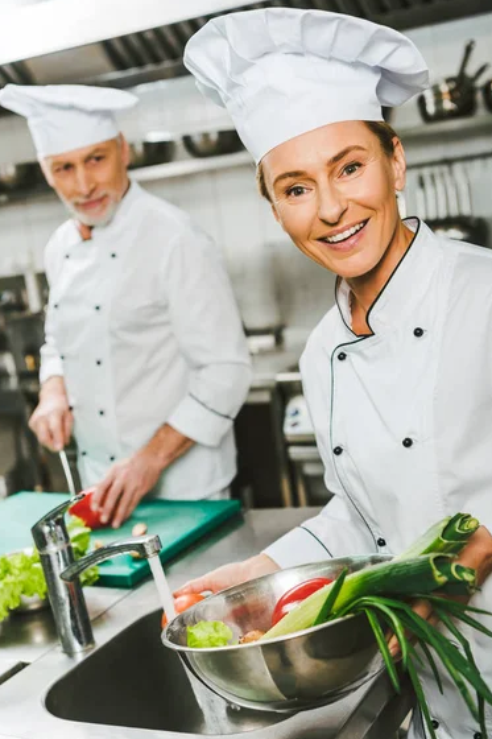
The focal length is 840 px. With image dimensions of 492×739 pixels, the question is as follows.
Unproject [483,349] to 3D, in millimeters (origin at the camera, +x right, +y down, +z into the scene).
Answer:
(354, -30, 1251)

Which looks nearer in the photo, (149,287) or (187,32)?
(149,287)

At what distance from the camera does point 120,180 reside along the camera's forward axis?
2580 millimetres

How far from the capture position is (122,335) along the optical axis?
101 inches

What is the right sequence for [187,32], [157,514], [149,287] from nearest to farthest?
[157,514], [149,287], [187,32]

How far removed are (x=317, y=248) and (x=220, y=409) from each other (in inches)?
45.6

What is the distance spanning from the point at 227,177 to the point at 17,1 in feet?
6.58

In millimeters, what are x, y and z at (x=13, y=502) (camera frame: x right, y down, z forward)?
(-662, 378, 2400)

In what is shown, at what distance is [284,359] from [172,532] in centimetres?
228

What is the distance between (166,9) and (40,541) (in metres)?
1.53

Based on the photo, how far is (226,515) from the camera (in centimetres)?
203

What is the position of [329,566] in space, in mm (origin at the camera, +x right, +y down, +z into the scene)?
(114, 271, 1152)

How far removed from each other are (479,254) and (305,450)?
7.87 feet

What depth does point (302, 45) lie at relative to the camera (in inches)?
49.2

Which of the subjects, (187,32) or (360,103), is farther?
(187,32)

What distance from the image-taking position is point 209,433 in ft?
7.85

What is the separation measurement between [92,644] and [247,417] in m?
2.45

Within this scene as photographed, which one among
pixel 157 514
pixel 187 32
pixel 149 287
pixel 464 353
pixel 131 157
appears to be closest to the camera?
pixel 464 353

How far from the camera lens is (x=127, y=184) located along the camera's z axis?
8.67 feet

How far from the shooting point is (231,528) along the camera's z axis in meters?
1.97

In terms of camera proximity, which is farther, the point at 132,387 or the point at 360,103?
the point at 132,387

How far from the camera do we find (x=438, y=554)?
3.00ft

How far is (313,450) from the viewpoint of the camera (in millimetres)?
3642
